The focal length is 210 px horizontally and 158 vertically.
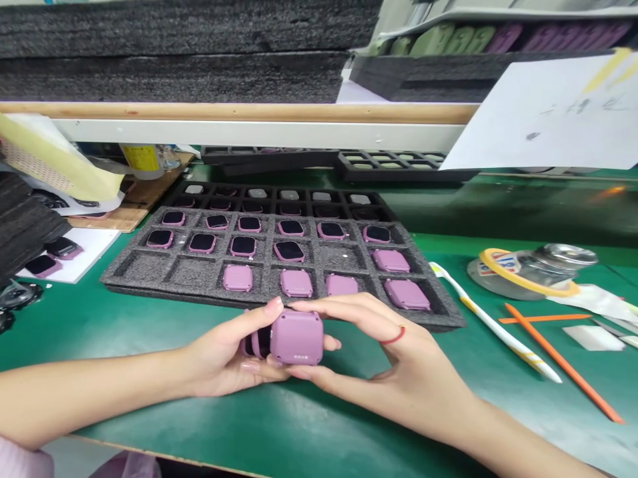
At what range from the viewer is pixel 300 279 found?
29.4 cm

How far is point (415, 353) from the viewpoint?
164 mm

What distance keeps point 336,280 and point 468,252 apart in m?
0.295

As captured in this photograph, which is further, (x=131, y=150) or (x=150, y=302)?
(x=131, y=150)

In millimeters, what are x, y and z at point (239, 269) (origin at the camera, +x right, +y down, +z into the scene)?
(-102, 56, 273)

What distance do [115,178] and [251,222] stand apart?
8.97 inches

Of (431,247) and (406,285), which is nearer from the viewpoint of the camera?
(406,285)

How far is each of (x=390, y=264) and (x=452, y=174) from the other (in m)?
0.487

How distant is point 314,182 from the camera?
715 millimetres

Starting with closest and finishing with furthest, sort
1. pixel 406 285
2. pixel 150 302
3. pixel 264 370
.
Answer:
1. pixel 264 370
2. pixel 150 302
3. pixel 406 285

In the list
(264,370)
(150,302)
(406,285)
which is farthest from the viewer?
(406,285)

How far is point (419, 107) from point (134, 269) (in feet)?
1.299

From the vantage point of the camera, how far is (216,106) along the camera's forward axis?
19.4cm

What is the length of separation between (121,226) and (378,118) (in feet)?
1.379

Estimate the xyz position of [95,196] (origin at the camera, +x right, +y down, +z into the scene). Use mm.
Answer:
(-336, -93, 235)

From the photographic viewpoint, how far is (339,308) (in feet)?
0.568

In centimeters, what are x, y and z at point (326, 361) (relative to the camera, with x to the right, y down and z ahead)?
(0.7, 18.5, 26.2)

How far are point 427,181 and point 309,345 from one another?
2.174 feet

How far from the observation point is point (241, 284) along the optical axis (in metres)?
0.257

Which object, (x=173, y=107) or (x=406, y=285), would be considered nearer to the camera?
(x=173, y=107)

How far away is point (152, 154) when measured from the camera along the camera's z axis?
380 mm

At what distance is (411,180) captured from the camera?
0.677 meters

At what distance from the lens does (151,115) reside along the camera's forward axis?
0.582 ft
